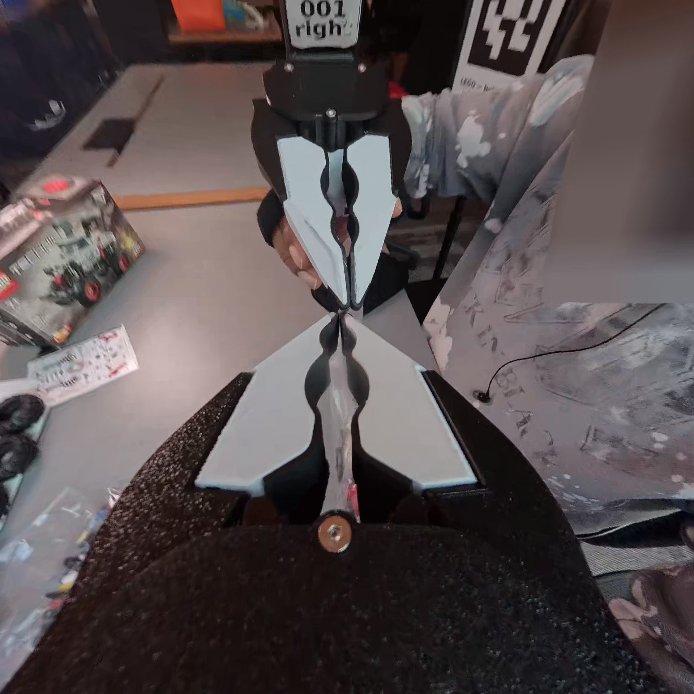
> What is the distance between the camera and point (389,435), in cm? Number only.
7.5
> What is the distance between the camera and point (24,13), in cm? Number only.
224.5
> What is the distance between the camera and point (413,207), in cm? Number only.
120.7
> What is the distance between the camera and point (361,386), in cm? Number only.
10.3
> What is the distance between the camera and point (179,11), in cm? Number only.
189.2
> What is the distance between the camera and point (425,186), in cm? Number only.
40.3
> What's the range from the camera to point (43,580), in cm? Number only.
29.5
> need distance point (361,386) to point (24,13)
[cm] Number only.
418.0
